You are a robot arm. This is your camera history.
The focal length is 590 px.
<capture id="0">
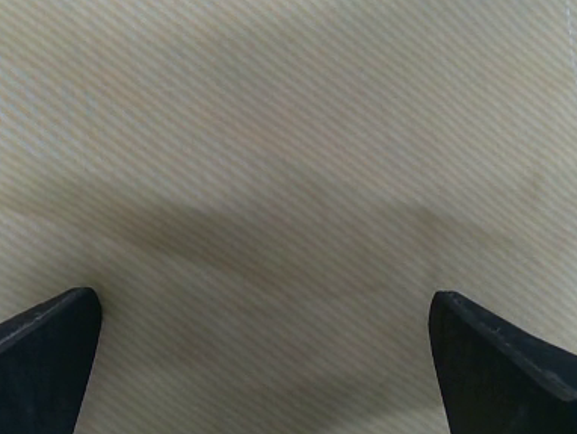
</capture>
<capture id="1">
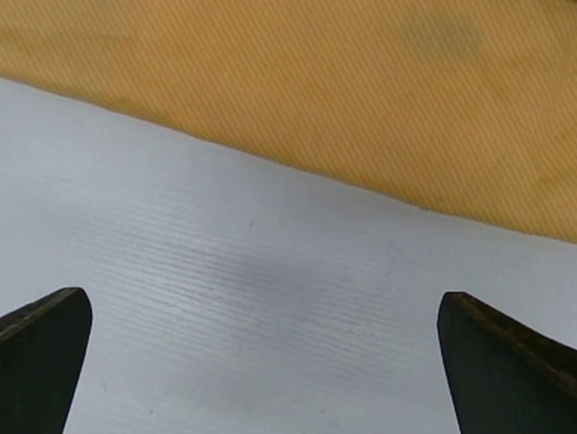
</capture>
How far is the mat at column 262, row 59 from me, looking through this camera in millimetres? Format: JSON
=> {"estimate_mm": 242}
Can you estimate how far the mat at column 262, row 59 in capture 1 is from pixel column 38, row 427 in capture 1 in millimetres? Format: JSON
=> {"estimate_mm": 169}
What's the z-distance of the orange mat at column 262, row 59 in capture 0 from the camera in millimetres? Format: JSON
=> {"estimate_mm": 144}
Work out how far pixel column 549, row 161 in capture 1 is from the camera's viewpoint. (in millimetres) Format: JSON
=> {"estimate_mm": 242}
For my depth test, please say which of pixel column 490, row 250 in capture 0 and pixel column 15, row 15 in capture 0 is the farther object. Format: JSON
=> {"estimate": "pixel column 490, row 250 in capture 0"}
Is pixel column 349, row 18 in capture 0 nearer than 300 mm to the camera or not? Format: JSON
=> {"estimate": true}
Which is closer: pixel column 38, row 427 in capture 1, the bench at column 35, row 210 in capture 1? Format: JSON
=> {"estimate": "pixel column 38, row 427 in capture 1"}
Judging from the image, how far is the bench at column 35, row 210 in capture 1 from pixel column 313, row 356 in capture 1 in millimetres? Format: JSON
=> {"estimate_mm": 139}
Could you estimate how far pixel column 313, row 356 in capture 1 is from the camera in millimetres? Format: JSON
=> {"estimate_mm": 264}
